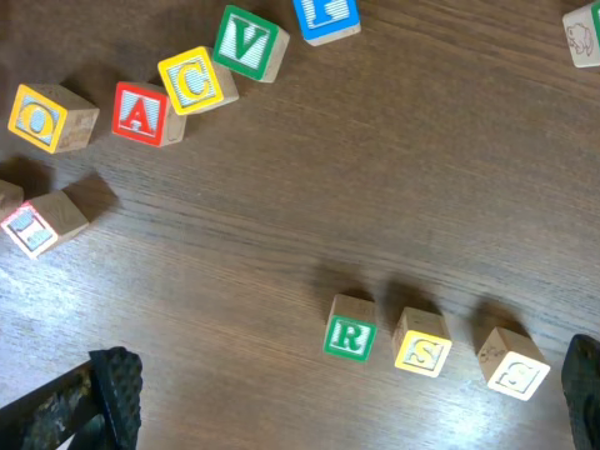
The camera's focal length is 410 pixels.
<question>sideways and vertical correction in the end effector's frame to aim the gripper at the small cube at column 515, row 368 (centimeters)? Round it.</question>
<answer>Right 12 centimeters / down 13 centimeters</answer>
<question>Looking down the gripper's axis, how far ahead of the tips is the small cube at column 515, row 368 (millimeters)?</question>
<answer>126 millimeters</answer>
